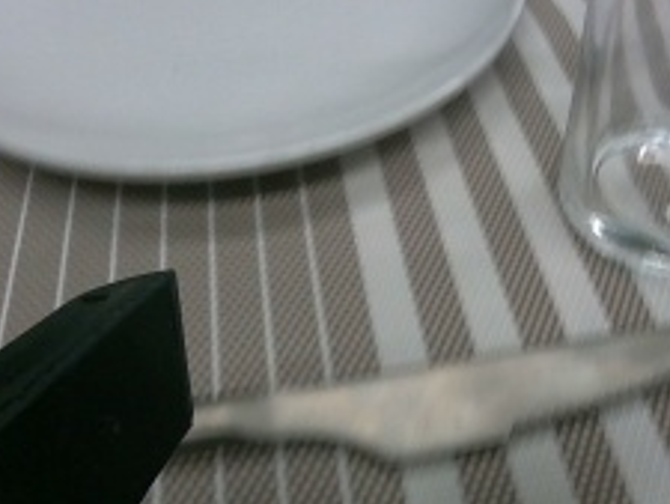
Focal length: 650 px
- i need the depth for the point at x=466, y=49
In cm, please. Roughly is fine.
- 20 cm
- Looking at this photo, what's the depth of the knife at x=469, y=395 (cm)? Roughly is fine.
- 14 cm
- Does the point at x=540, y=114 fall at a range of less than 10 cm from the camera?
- no
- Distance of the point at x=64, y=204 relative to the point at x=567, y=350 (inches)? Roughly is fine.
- 6 in
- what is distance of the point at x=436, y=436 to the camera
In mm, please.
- 136 mm
